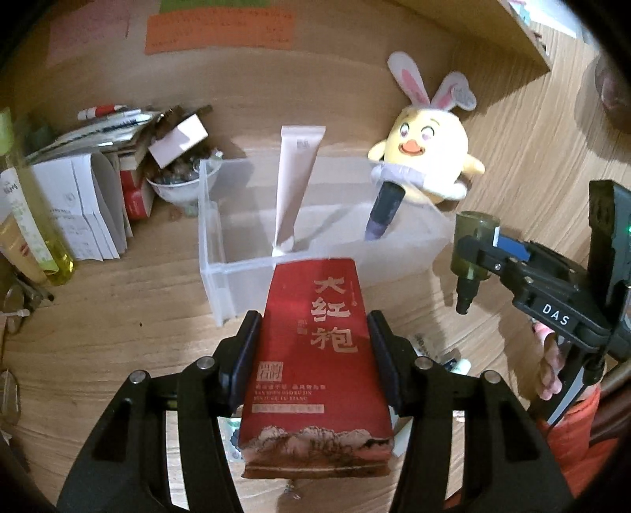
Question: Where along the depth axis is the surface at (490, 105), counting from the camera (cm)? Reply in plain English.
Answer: The distance from the camera to the surface at (490, 105) is 27.9 centimeters.

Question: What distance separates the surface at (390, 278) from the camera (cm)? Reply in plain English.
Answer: Along the camera's viewing axis, the surface at (390, 278) is 26.7 centimeters out.

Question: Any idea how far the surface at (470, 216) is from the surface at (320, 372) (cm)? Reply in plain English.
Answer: The distance of the surface at (470, 216) from the surface at (320, 372) is about 15.9 centimeters.

